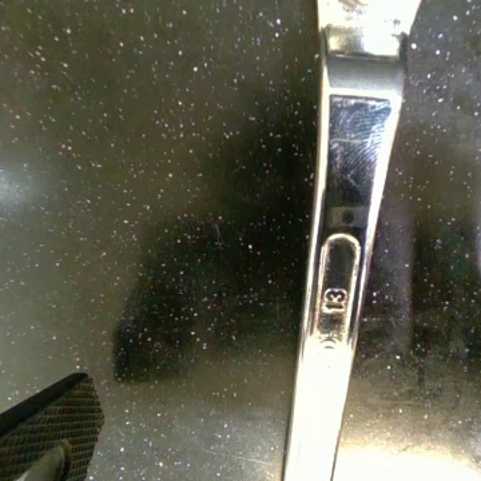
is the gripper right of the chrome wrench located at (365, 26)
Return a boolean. false
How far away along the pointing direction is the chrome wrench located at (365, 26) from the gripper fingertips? around 2.1 centimeters
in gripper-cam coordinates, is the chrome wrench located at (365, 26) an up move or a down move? up
